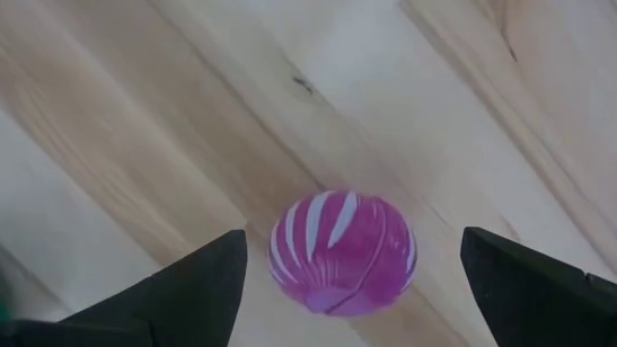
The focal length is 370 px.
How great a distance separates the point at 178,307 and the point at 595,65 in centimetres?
19.4

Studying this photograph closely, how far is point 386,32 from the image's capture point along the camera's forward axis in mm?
158

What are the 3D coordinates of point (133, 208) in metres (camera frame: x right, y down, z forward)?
(-0.077, 0.016, 0.165)

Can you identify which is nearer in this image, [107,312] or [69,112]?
[107,312]

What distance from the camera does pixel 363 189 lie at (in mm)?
165

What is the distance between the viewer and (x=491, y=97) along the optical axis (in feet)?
0.530

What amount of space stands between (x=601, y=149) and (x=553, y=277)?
0.134 meters

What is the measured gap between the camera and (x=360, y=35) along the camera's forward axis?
0.519 feet

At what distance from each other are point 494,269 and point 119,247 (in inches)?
6.02

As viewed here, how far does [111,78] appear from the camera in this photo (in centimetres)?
15.9

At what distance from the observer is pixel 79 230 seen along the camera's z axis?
0.542ft

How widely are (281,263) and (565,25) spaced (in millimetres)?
160

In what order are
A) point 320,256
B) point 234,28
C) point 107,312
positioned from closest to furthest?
point 107,312 < point 320,256 < point 234,28

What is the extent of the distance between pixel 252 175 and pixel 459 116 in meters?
0.096

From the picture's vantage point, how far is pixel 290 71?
15.9 centimetres

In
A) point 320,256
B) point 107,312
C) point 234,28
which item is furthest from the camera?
point 234,28

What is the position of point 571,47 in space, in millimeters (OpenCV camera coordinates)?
(118, -56, 160)

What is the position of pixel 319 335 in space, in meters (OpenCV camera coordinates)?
(0.005, 0.077, 0.172)

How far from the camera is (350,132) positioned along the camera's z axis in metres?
0.162

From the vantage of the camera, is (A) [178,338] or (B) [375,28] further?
(B) [375,28]

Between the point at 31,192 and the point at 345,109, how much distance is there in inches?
5.62

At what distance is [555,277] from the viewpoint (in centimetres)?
6.9

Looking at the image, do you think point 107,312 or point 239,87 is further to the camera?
point 239,87
